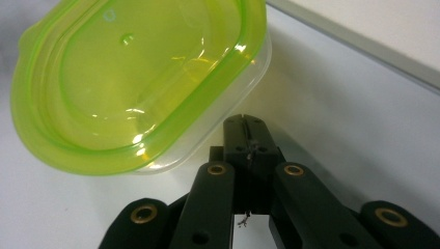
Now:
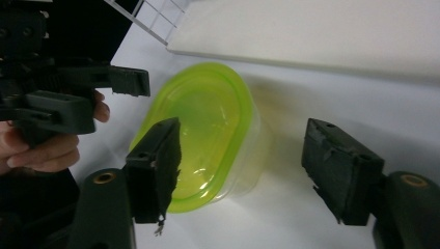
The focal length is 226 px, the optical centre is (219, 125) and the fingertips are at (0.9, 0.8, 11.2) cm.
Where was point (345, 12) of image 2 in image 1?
out of view
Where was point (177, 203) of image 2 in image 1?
[81, 156]
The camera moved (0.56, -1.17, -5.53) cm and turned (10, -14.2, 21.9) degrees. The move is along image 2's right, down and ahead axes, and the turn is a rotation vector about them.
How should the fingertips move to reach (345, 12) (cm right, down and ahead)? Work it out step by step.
In image 1: out of view, so can't triangulate
Depth ~ 16.0 cm
Right of the camera = (x - centre x) * depth / focal length = (345 - 219) * 16.0 / 226 = 8.9 cm
Down from the camera = (y - centre y) * depth / focal length = (12 - 125) * 16.0 / 226 = -8.0 cm
From the fingertips = (right, down, depth) - fingertips = (8.9, -8.0, 16.0) - (0.9, 0.8, 11.2) = (8.0, -8.8, 4.8) cm
Would closing now pinch that exact spot? no
